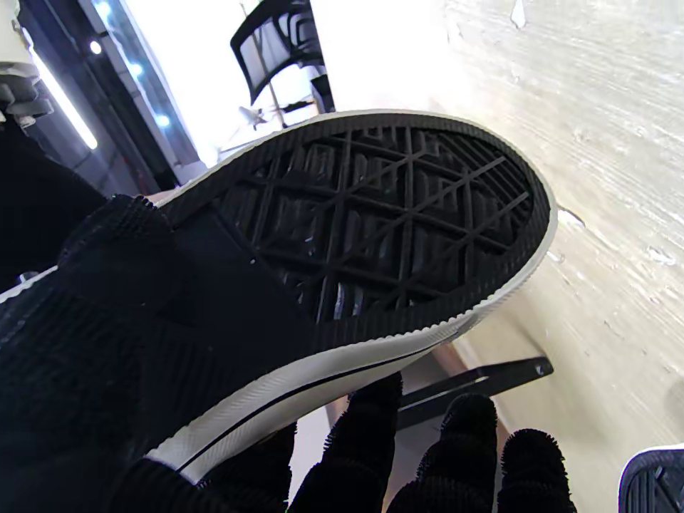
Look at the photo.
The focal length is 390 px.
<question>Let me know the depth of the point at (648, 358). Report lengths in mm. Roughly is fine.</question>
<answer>223 mm</answer>
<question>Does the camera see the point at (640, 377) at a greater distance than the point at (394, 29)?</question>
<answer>no</answer>
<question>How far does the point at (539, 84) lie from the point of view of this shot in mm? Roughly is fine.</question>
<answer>237 mm</answer>
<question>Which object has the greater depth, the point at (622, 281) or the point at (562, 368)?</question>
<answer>the point at (562, 368)</answer>
